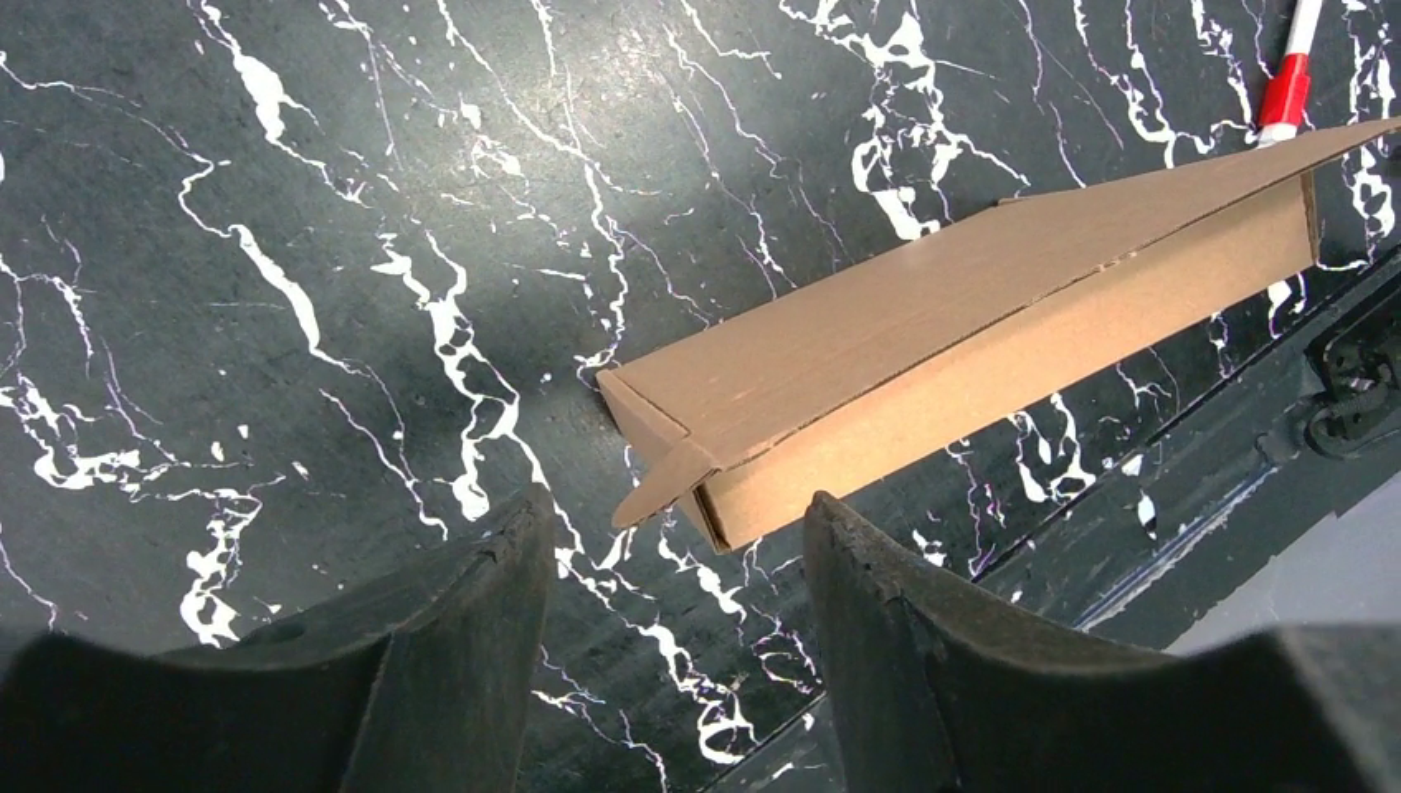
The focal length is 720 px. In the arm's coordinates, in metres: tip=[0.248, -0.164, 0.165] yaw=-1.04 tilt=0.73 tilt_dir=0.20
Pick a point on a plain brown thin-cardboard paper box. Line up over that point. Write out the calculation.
Plain brown thin-cardboard paper box: pixel (780, 408)
Going straight down, the gripper lands at: (671, 483)
Offset right in the image ≈ 0.024 m
Offset up in the image ≈ 0.015 m
Image right, in the arm's axes = (cos(yaw), sin(yaw)) = (cos(-1.04), sin(-1.04)) = (0.506, -0.862)
Image up, in the arm's axes = (-sin(yaw), cos(yaw)) = (0.862, 0.506)
Move = offset right × image right + offset up × image up = 0.024 × (0.506, -0.862) + 0.015 × (0.862, 0.506) = (0.025, -0.013) m
New position = tip + move = (0.248, -0.164) + (0.025, -0.013) = (0.273, -0.177) m
Distance to move = √(0.025² + (-0.013)²) = 0.028 m
Lined up before the move (within 0.02 m)? 0.028 ≥ 0.02, so no
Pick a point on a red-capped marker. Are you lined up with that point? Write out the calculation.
Red-capped marker: pixel (1281, 114)
Going straight down, the gripper lands at: (671, 483)
Offset right in the image ≈ 0.346 m
Offset up in the image ≈ 0.121 m
Image right, in the arm's axes = (cos(yaw), sin(yaw)) = (cos(-1.04), sin(-1.04)) = (0.506, -0.862)
Image up, in the arm's axes = (-sin(yaw), cos(yaw)) = (0.862, 0.506)
Move = offset right × image right + offset up × image up = 0.346 × (0.506, -0.862) + 0.121 × (0.862, 0.506) = (0.279, -0.237) m
New position = tip + move = (0.248, -0.164) + (0.279, -0.237) = (0.527, -0.401) m
Distance to move = √(0.279² + (-0.237)²) = 0.366 m
Lined up (within 0.02 m)? 0.366 ≥ 0.02, so no
